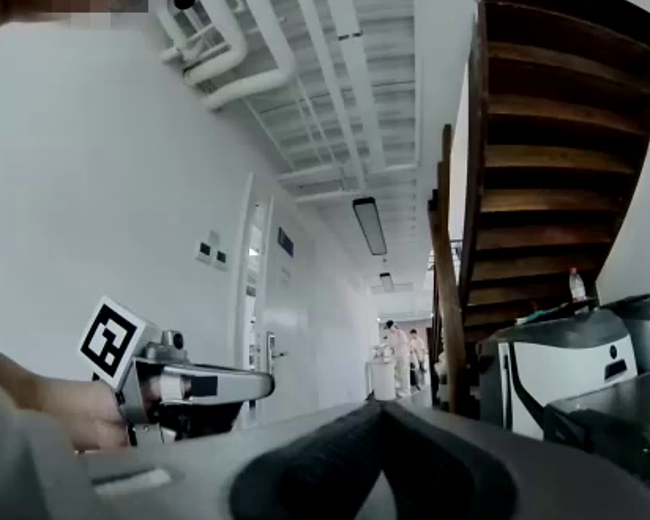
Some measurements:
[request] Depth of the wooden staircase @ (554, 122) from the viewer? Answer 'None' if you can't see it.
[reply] The wooden staircase @ (554, 122) lies at roughly 83.6 cm from the camera.
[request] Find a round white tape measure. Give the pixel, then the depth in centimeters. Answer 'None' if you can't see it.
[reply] None
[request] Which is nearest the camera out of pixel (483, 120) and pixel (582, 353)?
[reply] In the depth comparison of pixel (483, 120) and pixel (582, 353), the closer one is pixel (582, 353).
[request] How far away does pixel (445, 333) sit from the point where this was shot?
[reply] The picture puts pixel (445, 333) at a depth of 169.8 cm.
